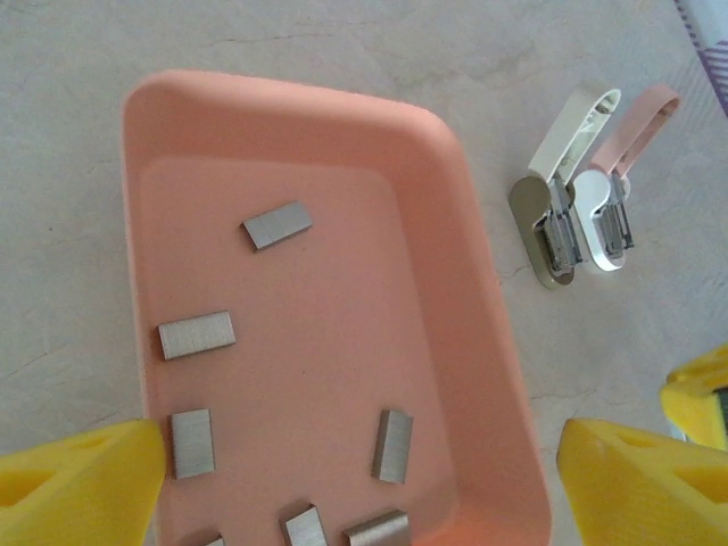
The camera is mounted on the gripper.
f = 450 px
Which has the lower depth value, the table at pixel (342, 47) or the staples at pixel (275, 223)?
The staples
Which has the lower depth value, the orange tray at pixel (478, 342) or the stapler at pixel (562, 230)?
The orange tray
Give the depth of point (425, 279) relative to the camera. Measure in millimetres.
207 millimetres
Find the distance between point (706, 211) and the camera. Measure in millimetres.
401 millimetres
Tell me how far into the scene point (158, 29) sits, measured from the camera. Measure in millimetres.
184 millimetres
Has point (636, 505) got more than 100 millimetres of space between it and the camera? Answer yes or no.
No
